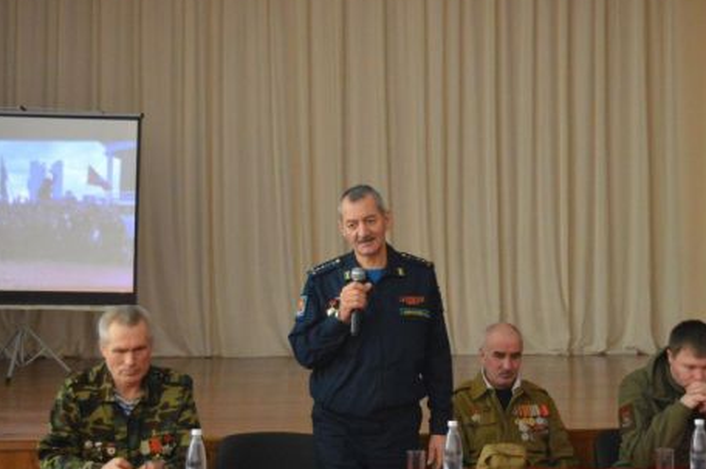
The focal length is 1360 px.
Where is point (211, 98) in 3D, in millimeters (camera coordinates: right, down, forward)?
(-1030, -991, 9924)

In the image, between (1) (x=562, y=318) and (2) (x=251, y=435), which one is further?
(1) (x=562, y=318)

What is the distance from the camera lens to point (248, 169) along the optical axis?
999cm

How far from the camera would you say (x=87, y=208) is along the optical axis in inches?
352

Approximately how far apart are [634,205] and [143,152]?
3.71 metres

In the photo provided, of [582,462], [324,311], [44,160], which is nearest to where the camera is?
[324,311]

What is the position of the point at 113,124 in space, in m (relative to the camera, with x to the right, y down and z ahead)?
(-1.57, -0.72, 8.97)

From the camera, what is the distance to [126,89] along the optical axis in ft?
32.1

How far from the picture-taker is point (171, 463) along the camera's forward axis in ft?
13.7

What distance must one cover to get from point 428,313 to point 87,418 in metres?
1.24

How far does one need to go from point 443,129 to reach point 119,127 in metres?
2.53

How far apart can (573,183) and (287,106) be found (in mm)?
2264

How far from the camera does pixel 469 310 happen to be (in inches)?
402

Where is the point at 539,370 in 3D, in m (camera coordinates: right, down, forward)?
(1.25, 0.91, 9.07)

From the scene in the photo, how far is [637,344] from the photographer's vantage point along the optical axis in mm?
10229

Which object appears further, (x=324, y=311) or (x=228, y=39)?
(x=228, y=39)

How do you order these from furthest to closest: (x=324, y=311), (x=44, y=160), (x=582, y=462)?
1. (x=44, y=160)
2. (x=582, y=462)
3. (x=324, y=311)

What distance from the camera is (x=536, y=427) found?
4986 millimetres

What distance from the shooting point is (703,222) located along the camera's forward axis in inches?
409

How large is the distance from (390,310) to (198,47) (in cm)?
556

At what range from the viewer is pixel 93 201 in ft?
29.4

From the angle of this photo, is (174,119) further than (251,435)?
Yes

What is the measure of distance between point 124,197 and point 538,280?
326 centimetres
